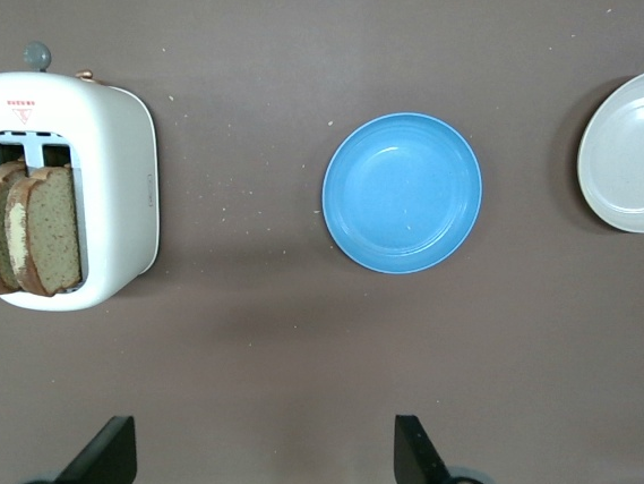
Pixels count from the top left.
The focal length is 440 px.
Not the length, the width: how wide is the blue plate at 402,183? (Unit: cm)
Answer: Best guess: 19.8 cm.
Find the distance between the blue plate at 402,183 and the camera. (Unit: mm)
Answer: Roughly 556 mm from the viewpoint.
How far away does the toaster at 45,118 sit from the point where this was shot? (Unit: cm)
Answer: Its depth is about 38.2 cm.
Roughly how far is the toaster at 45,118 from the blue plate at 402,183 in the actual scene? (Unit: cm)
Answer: Straight line: 39.6 cm.
